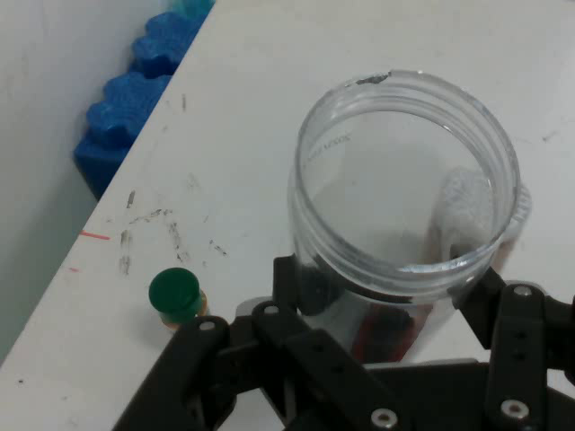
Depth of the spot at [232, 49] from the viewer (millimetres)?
approximately 717 millimetres
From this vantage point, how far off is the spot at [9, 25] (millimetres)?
approximately 601 millimetres
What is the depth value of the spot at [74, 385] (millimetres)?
approximately 458 millimetres
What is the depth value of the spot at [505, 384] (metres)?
approximately 0.103 metres
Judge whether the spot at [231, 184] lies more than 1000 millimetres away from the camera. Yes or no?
no
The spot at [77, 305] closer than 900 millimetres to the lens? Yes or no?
yes
